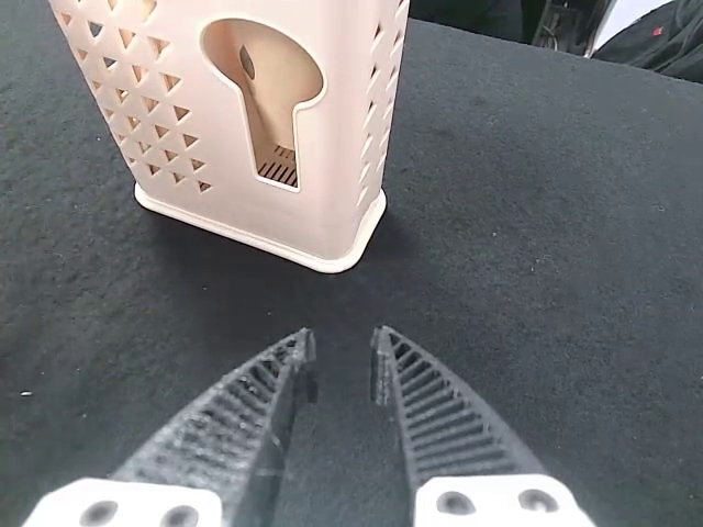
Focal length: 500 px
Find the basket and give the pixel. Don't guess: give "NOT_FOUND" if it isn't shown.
(253, 110)
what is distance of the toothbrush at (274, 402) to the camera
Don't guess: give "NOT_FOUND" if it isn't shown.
NOT_FOUND
